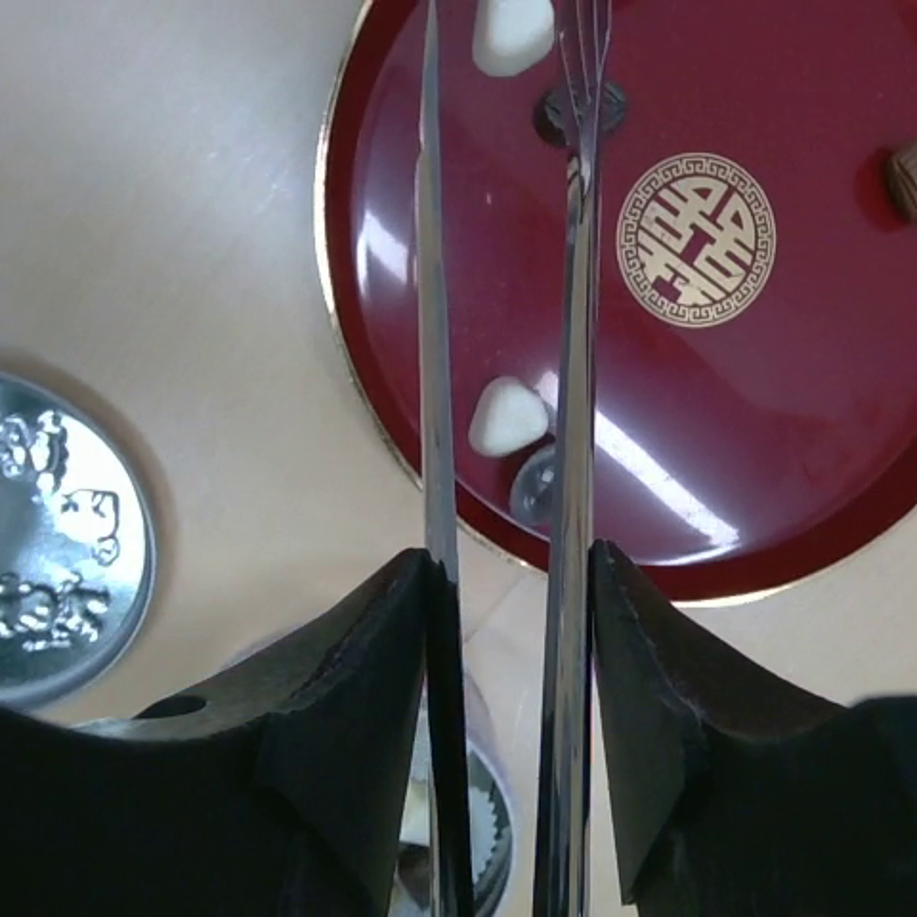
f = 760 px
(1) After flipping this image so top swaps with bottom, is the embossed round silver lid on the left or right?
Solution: left
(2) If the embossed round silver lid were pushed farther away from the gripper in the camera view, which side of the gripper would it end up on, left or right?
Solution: left
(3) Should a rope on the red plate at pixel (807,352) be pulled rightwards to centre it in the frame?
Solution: no
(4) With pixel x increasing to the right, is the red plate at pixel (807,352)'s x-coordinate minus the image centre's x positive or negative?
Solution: positive
